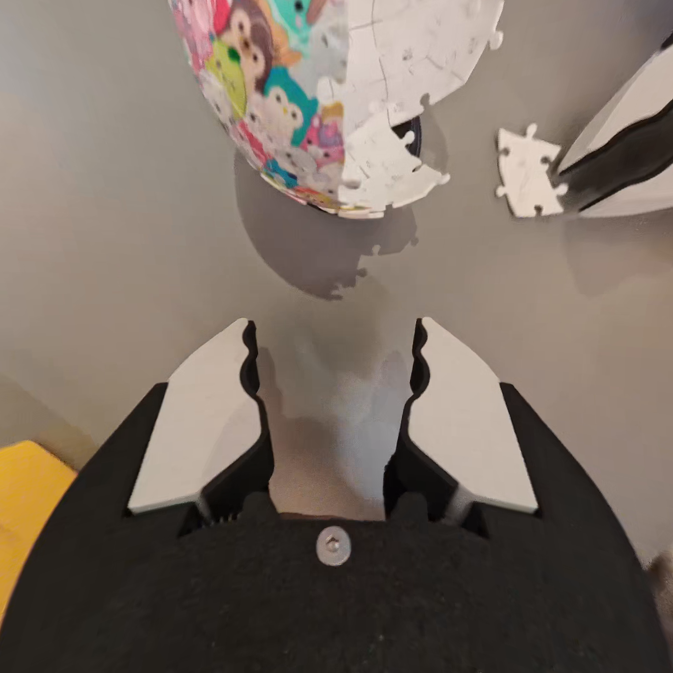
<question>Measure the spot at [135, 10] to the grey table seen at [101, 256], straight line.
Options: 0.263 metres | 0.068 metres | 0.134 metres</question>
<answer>0.134 metres</answer>
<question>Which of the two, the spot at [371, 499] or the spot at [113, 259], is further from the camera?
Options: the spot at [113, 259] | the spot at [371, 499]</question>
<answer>the spot at [371, 499]</answer>
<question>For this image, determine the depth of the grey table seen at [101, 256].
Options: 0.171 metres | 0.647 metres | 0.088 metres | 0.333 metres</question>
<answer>0.171 metres</answer>
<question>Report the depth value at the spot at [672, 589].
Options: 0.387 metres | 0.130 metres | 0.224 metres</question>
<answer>0.224 metres</answer>
